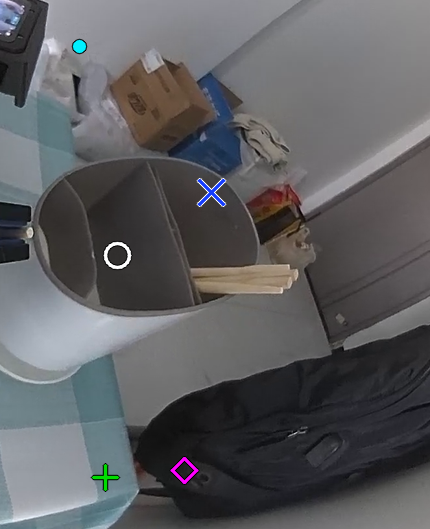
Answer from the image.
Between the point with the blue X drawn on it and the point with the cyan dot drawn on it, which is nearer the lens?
Comparing the point with the cyan dot drawn on it and the point with the blue X drawn on it, the smaller distance from the camera belongs to the point with the blue X drawn on it.
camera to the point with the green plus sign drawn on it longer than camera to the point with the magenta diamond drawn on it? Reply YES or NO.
NO
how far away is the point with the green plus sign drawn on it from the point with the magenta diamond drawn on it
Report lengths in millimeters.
The point with the magenta diamond drawn on it and the point with the green plus sign drawn on it are 148 millimetres apart.
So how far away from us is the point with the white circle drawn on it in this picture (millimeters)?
From the viewpoint of this photo, the point with the white circle drawn on it is 254 millimetres away.
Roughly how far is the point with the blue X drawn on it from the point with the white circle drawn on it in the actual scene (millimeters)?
Measured point to point, the point with the blue X drawn on it and the point with the white circle drawn on it are 76 millimetres apart.
